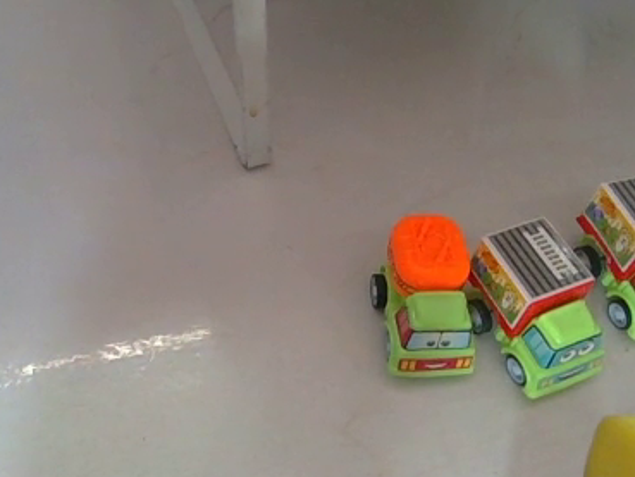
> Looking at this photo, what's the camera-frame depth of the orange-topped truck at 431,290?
Its depth is about 233mm.
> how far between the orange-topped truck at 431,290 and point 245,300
They're about 71mm apart.
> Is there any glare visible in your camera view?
Yes, a bright streak of reflected light shows on the floor at the lower left.
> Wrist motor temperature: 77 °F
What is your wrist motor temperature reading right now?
77 °F
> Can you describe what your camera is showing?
Small green-fronted toy trucks are lined up on a pale, smooth floor at the right, with a white metal leg above and a bit of something yellow in the lower right corner.
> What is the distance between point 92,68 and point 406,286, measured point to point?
Somewhere around 206mm.
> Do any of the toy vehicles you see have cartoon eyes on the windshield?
Yes, there are toy vehicles with cartoon eyes on their windshields.
